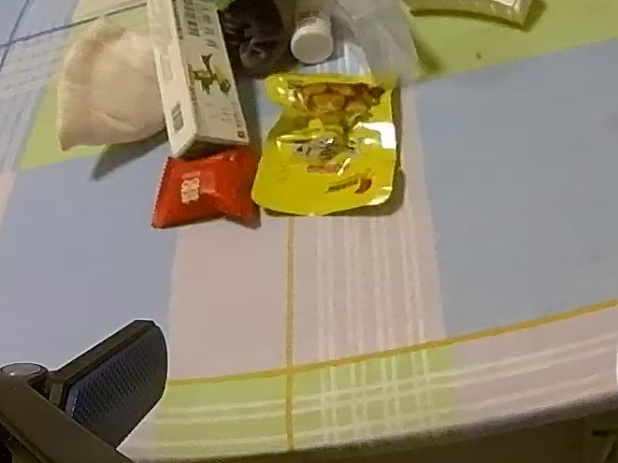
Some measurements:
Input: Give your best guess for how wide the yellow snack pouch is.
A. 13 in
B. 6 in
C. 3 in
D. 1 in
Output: C. 3 in
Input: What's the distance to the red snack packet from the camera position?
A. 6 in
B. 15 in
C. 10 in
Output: B. 15 in
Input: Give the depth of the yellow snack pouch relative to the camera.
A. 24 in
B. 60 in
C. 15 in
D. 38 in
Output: C. 15 in
